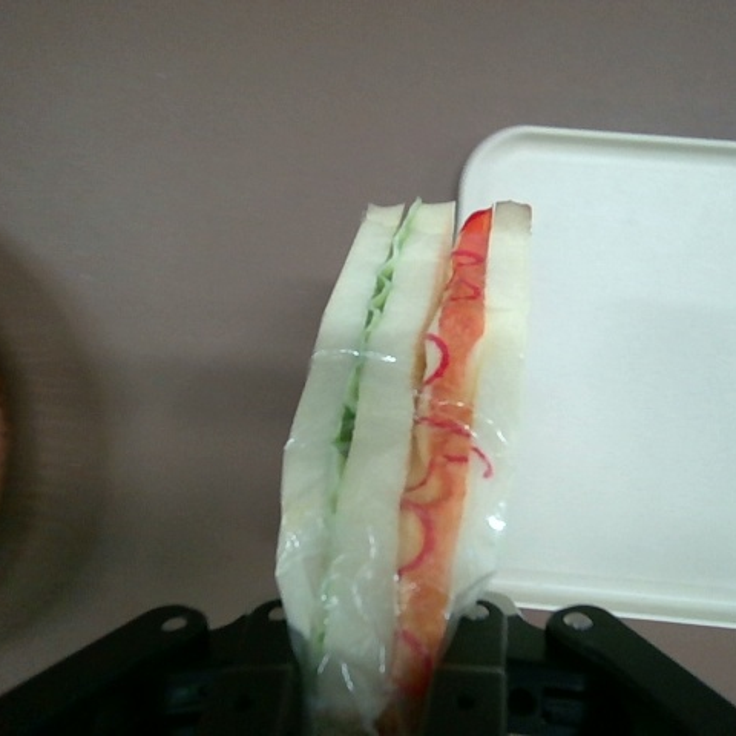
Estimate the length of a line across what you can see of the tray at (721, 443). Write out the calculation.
Real size ~ 27.6 cm
Edges: (692, 140), (692, 621)
Size in the image = 621 - 140 = 481 px
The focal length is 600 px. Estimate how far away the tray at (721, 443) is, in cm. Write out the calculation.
Depth = focal length * real size / size in the image = 600 * 27.6 / 481 = 34.4 cm
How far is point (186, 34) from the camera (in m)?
0.329
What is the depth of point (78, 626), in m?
0.375
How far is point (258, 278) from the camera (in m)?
0.343
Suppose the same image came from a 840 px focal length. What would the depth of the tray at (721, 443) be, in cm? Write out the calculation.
Depth = focal length * real size / size in the image = 840 * 27.6 / 481 = 48.2 cm
